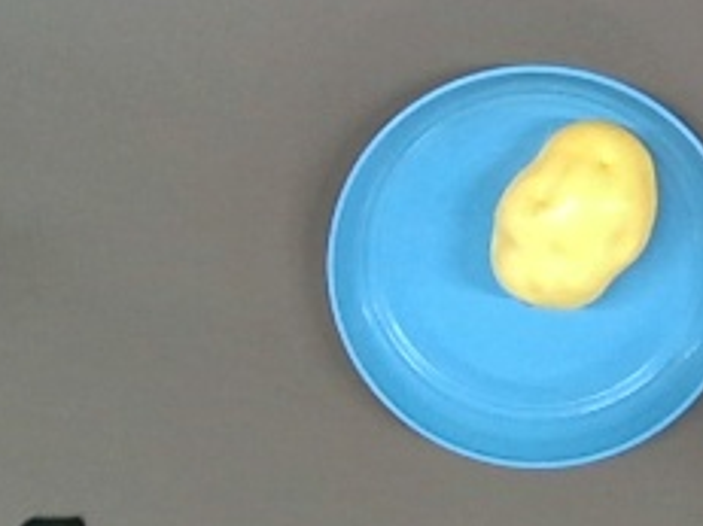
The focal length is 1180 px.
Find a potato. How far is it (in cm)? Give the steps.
Location: (576, 208)
Edges: (510, 294), (641, 142)
Apparent span = √((641 - 510)² + (294 - 142)²) = 201 px
Actual span ≈ 9.2 cm
Depth = focal length · actual span / apparent span = 1180 · 9.2 / 201 = 54.0 cm
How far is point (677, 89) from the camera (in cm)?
56.5
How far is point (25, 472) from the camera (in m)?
0.609
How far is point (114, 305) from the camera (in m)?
0.592
